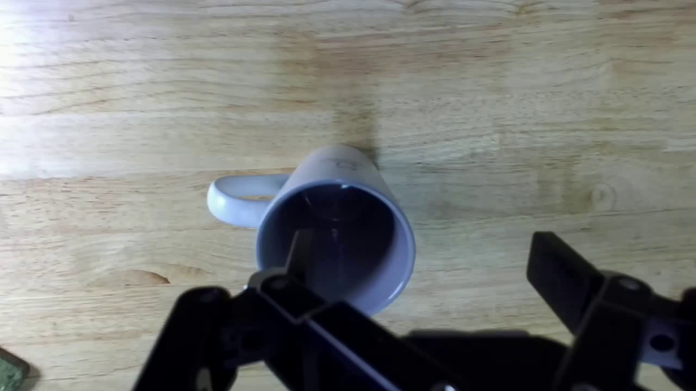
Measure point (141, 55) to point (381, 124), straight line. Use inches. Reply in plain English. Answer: Approximately 7.4 inches.
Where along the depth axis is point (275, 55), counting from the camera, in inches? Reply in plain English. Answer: Approximately 11.7 inches.
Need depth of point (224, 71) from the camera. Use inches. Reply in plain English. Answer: Its depth is about 11.9 inches.
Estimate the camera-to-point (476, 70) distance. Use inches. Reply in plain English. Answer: Maybe 12.0 inches.
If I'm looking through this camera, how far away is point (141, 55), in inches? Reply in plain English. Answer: Roughly 11.7 inches from the viewpoint.
